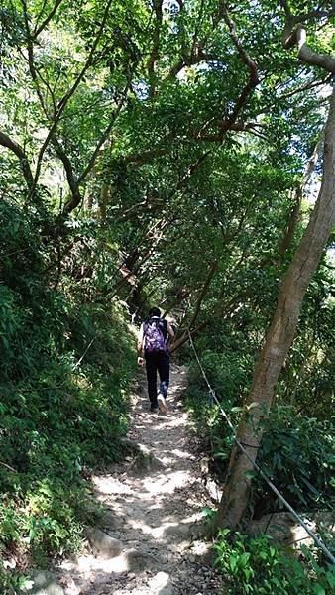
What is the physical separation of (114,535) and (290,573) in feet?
5.29

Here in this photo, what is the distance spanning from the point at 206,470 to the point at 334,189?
365 centimetres

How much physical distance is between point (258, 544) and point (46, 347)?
361cm

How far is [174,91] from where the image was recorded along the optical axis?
6801 millimetres

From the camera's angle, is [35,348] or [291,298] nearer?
[291,298]

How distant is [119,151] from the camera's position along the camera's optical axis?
324 inches

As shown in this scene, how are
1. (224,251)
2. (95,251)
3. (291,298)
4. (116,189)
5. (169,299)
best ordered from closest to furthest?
(291,298), (95,251), (116,189), (224,251), (169,299)

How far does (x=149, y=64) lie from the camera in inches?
365

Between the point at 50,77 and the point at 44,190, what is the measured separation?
8.63 ft

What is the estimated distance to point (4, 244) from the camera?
5277 mm

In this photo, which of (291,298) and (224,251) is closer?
(291,298)

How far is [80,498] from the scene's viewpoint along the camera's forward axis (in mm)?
3977

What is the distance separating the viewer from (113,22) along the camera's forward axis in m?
5.92

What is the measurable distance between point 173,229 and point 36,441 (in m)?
7.20

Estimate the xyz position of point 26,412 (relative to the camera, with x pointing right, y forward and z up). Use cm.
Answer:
(-142, 432, -115)

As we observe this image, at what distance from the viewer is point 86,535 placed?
12.1 ft

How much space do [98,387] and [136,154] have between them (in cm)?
424

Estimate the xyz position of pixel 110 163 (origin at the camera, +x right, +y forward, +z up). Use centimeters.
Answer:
(-101, 756, 237)

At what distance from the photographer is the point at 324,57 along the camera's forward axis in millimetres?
3506

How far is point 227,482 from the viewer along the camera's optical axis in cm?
378

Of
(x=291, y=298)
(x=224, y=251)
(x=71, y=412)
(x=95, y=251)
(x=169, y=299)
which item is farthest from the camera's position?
(x=169, y=299)

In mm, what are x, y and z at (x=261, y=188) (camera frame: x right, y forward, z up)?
(1941, 8867, 2249)

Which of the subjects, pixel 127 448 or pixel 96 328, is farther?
pixel 96 328
